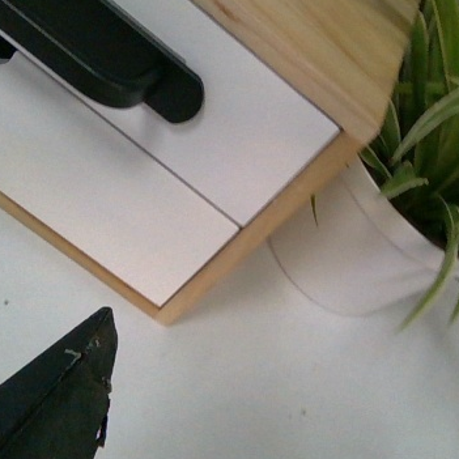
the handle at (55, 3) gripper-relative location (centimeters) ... left: 9.9, up: 3.5, forward: 14.8
